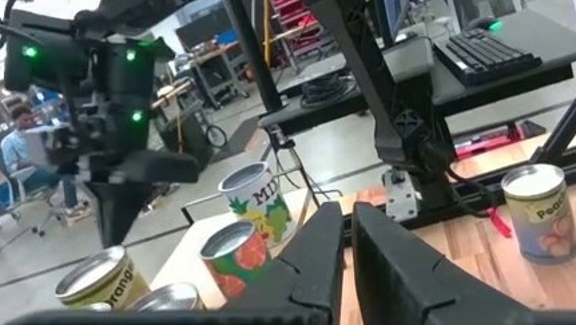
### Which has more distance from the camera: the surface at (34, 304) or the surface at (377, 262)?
The surface at (34, 304)

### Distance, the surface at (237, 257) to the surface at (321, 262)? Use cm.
35.8 centimeters

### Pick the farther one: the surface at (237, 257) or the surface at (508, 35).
The surface at (508, 35)

